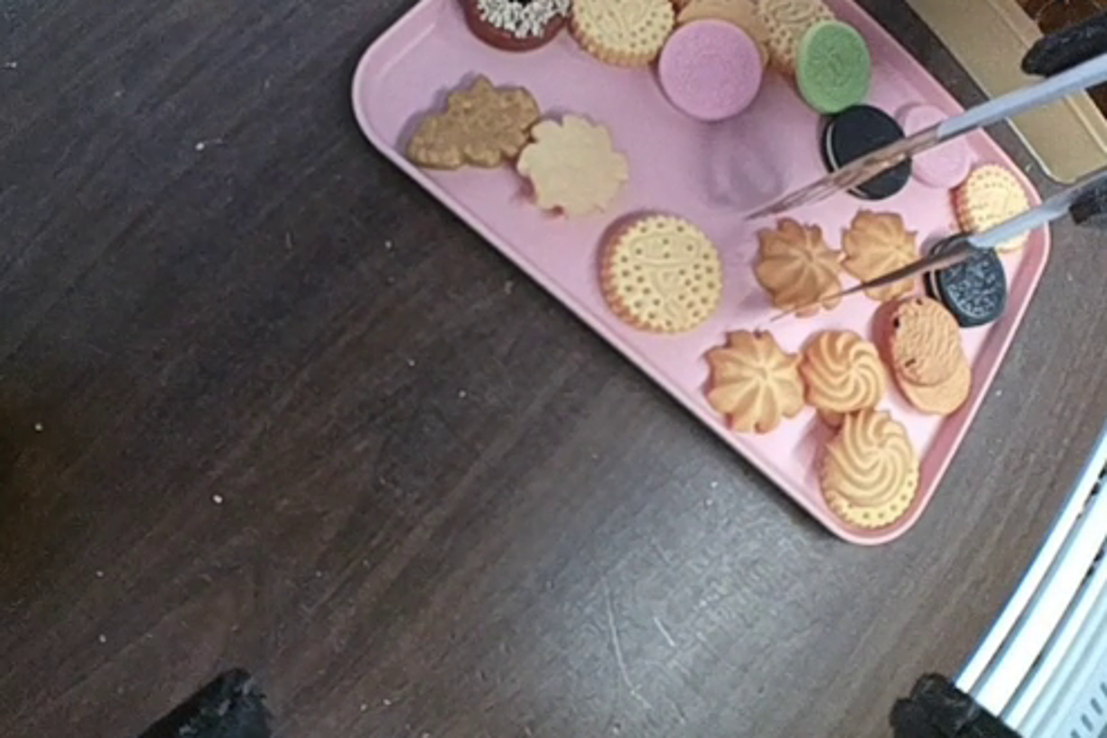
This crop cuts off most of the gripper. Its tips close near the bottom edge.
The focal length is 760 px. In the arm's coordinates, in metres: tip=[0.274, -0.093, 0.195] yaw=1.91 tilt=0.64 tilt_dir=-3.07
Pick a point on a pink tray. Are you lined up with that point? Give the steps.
Pink tray: pixel (702, 173)
Spot straight below the gripper: (485, 566)
Error right in the image ≈ 0.088 m
Error up in the image ≈ 0.163 m
Image right, in the arm's axes = (cos(yaw), sin(yaw)) = (cos(1.91), sin(1.91)) = (-0.333, 0.943)
Image up, in the arm's axes = (-sin(yaw), cos(yaw)) = (-0.943, -0.333)
Move = error right · image right + error up · image up = 0.088 · (-0.333, 0.943) + 0.163 · (-0.943, -0.333) = (-0.183, 0.029) m
Target = tip + move = (0.274, -0.093) + (-0.183, 0.029) = (0.091, -0.064) m
Length of the move = √((-0.183)² + 0.029²) = 0.185 m
Lined up (within 0.02 m)? 0.185 ≥ 0.02, so no
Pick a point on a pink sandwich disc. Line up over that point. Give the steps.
Pink sandwich disc: pixel (713, 68)
Spot straight below the gripper: (485, 566)
Error right in the image ≈ 0.090 m
Error up in the image ≈ 0.208 m
Image right, in the arm's axes = (cos(yaw), sin(yaw)) = (cos(1.91), sin(1.91)) = (-0.333, 0.943)
Image up, in the arm's axes = (-sin(yaw), cos(yaw)) = (-0.943, -0.333)
Move = error right · image right + error up · image up = 0.090 · (-0.333, 0.943) + 0.208 · (-0.943, -0.333) = (-0.226, 0.016) m
Target = tip + move = (0.274, -0.093) + (-0.226, 0.016) = (0.048, -0.077) m
Length of the move = √((-0.226)² + 0.016²) = 0.227 m
Lined up before the move (within 0.02 m)? 0.227 ≥ 0.02, so no
